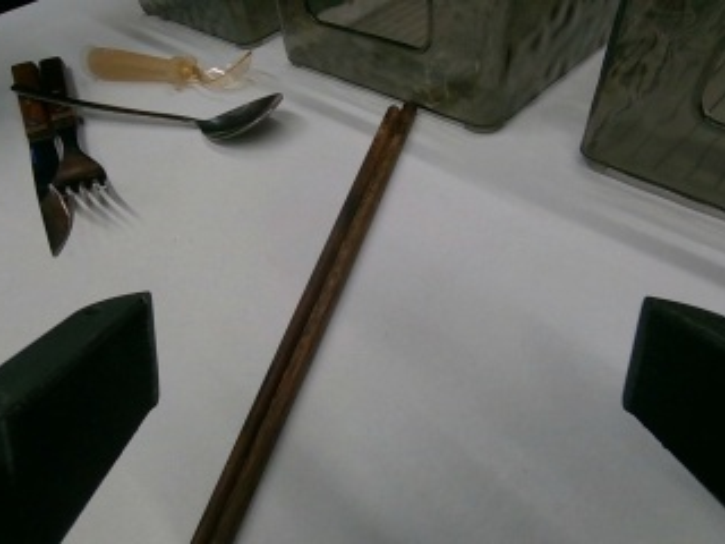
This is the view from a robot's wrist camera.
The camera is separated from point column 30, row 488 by 2.3 in.
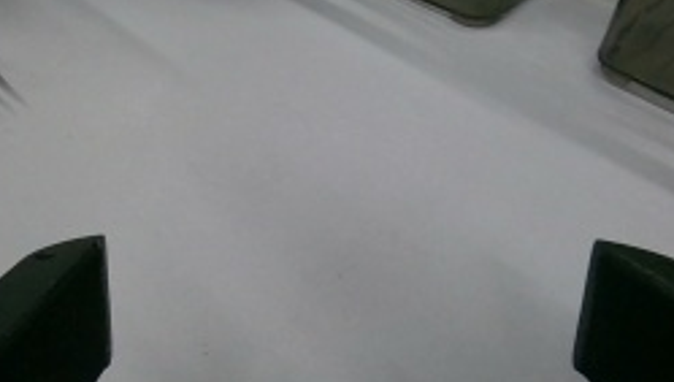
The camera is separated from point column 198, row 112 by 7.6 in.
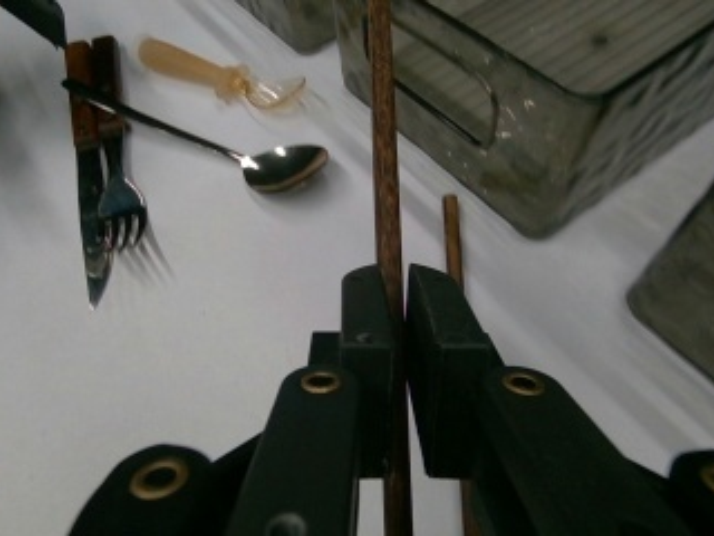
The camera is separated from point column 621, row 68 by 10.2 in.
